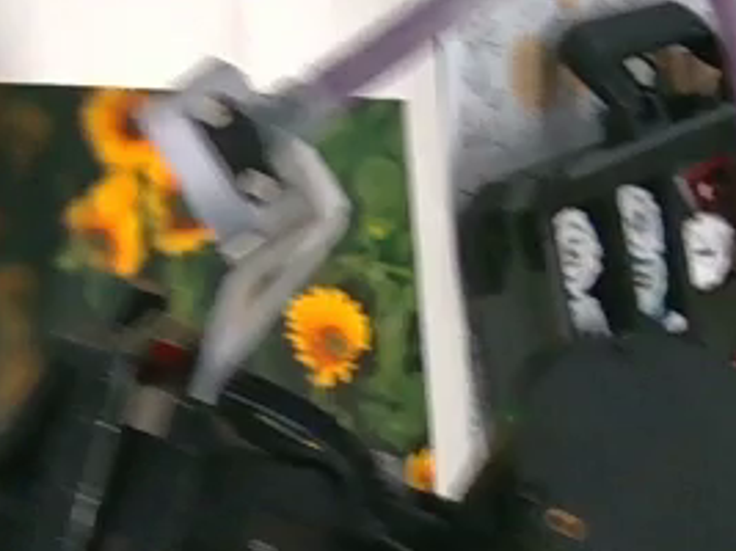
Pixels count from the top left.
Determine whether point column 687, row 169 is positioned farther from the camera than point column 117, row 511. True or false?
True
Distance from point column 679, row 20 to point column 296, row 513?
49.1 cm
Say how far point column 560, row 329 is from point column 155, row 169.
19.9 cm
